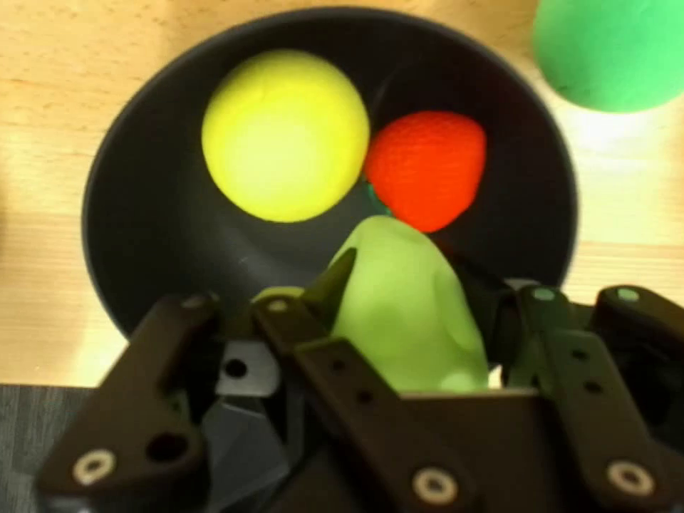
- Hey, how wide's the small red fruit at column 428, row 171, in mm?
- approx. 44 millimetres
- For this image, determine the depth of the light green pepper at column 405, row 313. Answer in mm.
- approx. 122 millimetres
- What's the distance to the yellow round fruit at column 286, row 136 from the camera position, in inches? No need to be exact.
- approx. 7 inches
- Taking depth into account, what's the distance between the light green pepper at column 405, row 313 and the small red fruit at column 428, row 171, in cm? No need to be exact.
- approx. 8 centimetres
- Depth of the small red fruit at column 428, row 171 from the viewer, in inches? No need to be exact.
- approx. 7 inches
